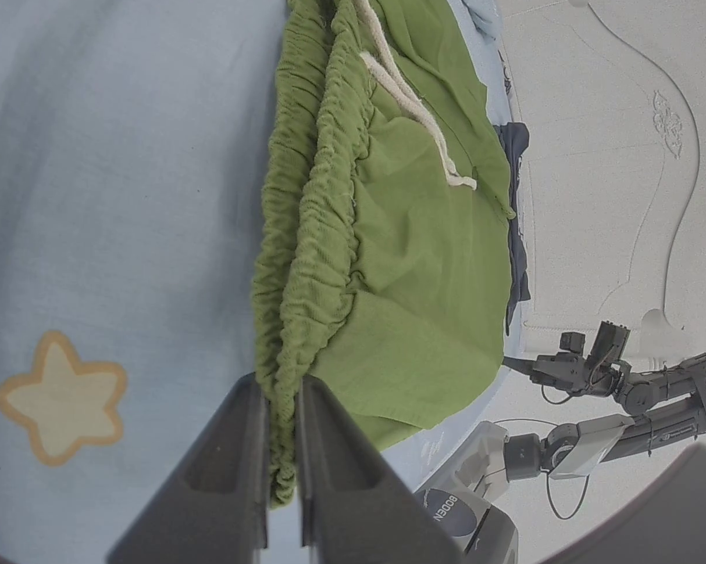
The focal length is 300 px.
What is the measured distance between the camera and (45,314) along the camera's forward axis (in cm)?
5.0

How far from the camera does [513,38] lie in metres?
0.931

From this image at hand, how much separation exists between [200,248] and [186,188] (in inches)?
0.76

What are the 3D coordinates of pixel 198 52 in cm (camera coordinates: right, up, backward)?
(-4.9, 7.6, -7.2)

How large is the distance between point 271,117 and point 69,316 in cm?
9.8

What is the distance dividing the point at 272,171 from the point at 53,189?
66 millimetres

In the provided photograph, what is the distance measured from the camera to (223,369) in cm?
9.7

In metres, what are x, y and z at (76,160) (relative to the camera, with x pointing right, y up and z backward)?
(-0.068, 0.028, -0.050)

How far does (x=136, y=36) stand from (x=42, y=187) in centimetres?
5.5

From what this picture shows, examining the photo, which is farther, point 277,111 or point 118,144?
point 277,111

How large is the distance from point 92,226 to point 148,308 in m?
0.028

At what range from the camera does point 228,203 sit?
0.092m

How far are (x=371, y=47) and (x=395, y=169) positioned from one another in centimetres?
6.3

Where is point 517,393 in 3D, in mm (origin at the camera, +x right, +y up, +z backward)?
(508, -349, -894)

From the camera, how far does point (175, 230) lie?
0.077m

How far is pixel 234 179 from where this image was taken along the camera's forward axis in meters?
0.092

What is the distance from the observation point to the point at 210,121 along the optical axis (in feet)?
0.267

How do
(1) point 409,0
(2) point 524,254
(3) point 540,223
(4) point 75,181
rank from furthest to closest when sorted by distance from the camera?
(3) point 540,223 → (2) point 524,254 → (1) point 409,0 → (4) point 75,181

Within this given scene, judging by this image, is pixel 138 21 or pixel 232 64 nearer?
pixel 138 21

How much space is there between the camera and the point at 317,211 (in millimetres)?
94

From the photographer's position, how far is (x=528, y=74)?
0.916 metres

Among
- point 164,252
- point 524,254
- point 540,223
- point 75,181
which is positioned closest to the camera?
point 75,181

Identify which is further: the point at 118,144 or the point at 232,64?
the point at 232,64
